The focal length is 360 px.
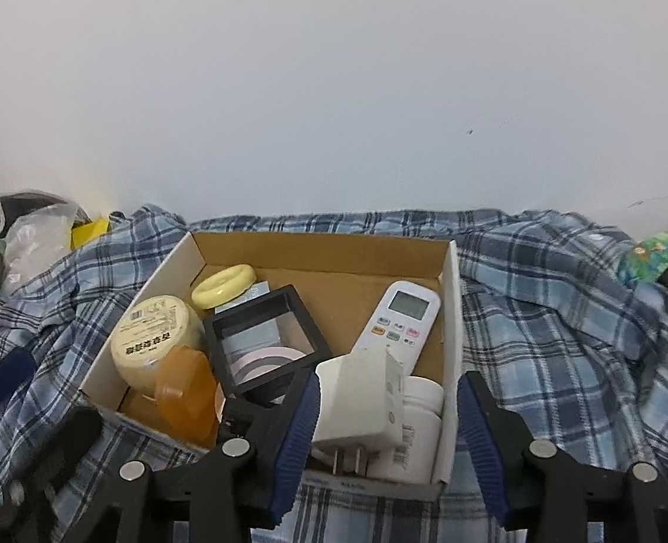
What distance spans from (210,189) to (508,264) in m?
0.328

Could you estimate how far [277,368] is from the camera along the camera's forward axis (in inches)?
8.70

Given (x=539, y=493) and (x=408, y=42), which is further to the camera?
(x=408, y=42)

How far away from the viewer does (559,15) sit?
21.1 cm

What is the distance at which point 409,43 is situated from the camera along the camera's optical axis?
0.267 m

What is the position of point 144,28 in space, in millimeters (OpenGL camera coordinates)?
(-209, 254, -280)

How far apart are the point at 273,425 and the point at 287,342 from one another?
149 millimetres

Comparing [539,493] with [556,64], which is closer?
[539,493]

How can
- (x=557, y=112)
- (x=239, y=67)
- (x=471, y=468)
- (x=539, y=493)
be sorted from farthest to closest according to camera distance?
(x=239, y=67)
(x=557, y=112)
(x=471, y=468)
(x=539, y=493)

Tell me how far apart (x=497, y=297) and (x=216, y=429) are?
0.745 feet

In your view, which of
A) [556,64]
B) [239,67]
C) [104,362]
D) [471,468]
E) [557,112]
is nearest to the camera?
[471,468]

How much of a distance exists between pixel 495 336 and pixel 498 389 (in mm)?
43

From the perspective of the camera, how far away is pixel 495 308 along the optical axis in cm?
25.2

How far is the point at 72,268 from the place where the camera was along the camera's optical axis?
32.2 centimetres

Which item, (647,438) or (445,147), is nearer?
(647,438)

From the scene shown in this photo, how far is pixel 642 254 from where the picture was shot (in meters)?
0.207

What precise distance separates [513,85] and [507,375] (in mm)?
251

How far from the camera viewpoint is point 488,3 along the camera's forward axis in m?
0.225

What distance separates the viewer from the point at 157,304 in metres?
0.240

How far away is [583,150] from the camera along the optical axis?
286 millimetres

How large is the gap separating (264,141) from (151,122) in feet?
0.476

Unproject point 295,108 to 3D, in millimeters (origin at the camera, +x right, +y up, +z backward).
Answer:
(-41, 157, -326)

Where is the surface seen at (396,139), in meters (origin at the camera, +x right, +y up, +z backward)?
(0.058, 0.127, -0.329)
